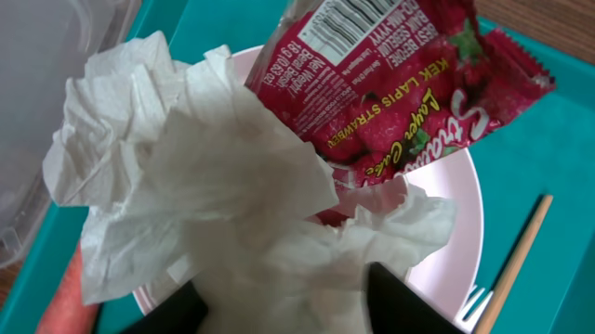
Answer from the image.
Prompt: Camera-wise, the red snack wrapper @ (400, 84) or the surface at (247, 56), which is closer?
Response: The red snack wrapper @ (400, 84)

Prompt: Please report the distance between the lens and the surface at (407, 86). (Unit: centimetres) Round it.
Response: 9 cm

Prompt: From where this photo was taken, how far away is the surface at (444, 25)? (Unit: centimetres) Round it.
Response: 8 cm

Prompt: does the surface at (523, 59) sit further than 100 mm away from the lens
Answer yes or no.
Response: No

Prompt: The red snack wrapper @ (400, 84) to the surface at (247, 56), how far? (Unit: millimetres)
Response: 91 mm

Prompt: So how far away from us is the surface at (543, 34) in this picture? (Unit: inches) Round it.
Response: 7 in

